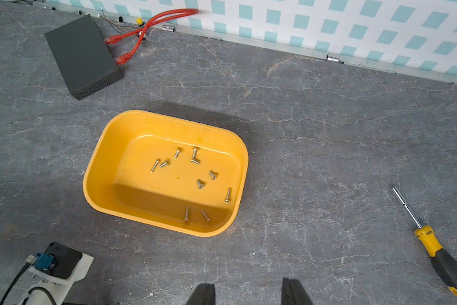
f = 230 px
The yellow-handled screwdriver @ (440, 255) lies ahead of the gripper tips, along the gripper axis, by 22cm.
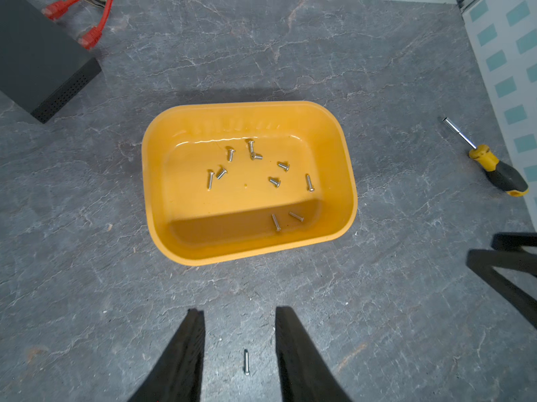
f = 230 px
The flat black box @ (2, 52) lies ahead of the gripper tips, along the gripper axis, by 24cm.
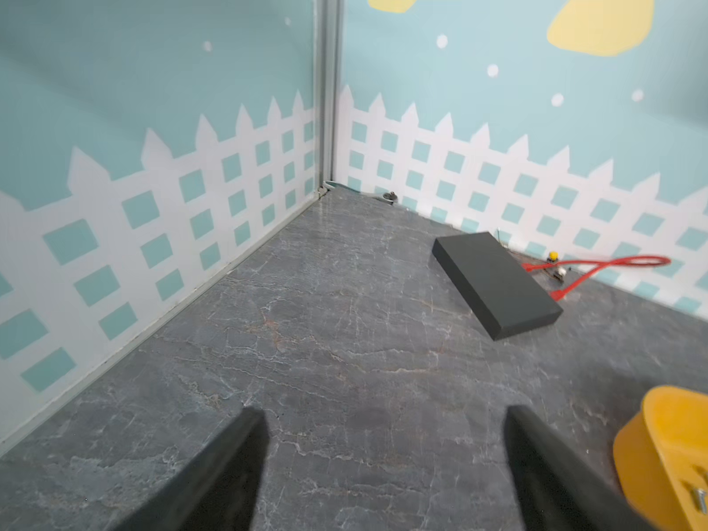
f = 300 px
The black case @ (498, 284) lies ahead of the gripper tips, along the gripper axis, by 26cm.
